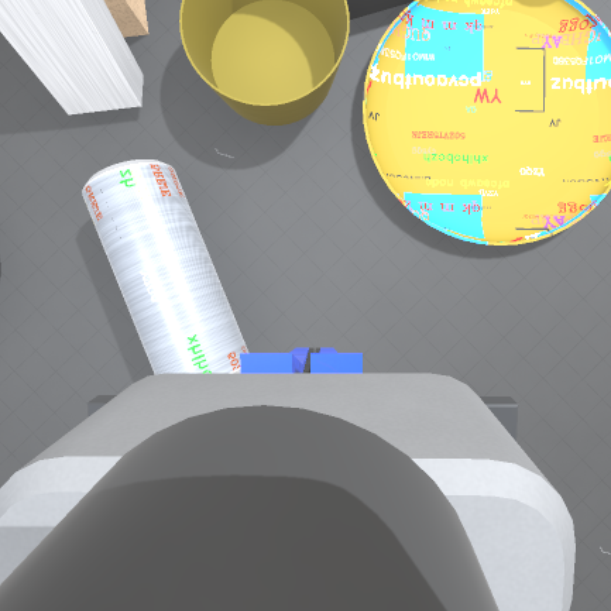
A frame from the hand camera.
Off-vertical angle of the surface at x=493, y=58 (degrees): 90
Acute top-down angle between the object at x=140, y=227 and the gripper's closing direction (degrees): 68
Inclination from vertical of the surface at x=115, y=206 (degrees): 81
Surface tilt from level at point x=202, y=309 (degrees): 41
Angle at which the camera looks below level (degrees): 86
